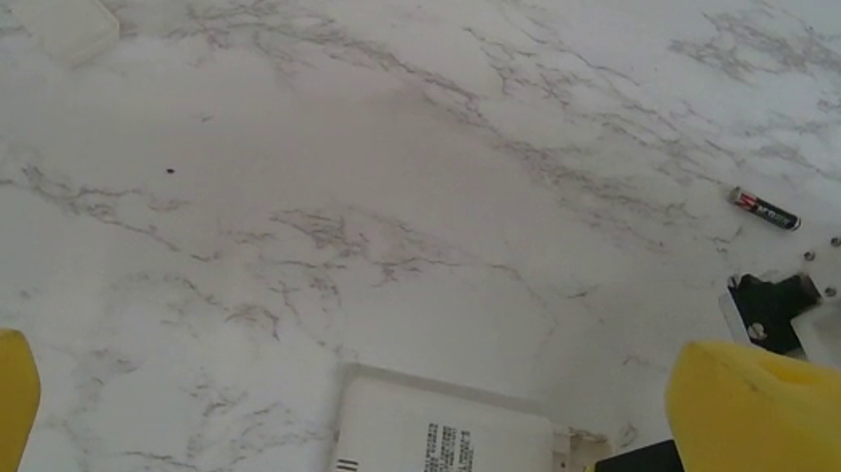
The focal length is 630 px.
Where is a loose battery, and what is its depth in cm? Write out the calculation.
Pixel: (764, 208)
Edges: (730, 193), (798, 227)
Size in the image = √((798 − 730)² + (227 − 193)²) = 76 px
True size ≈ 4.4 cm
Distance = focal length × true size ÷ size in the image = 630 × 4.4 ÷ 76 = 36.5 cm
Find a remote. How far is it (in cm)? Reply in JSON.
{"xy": [448, 451], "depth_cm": 26.6}
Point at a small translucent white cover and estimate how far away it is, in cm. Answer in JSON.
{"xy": [71, 20], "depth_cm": 34.9}
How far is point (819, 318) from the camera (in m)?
0.203
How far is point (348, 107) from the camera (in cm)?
36.1
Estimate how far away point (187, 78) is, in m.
0.347
